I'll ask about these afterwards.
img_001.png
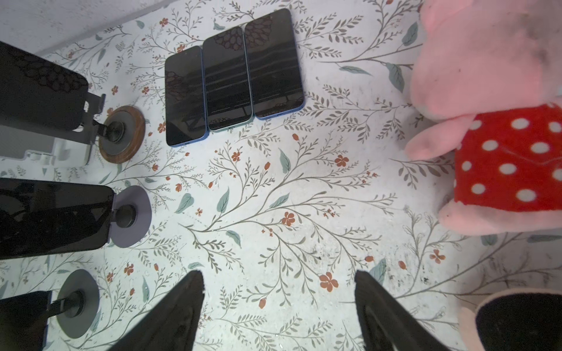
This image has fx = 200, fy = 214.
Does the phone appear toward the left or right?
Left
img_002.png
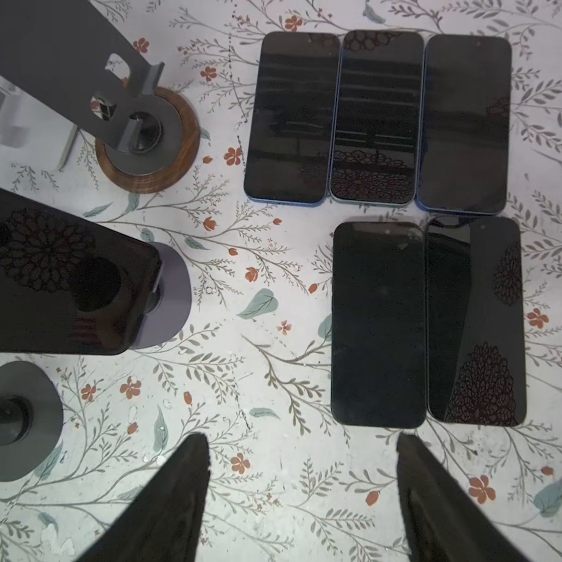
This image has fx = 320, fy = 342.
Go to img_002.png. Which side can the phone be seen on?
Right
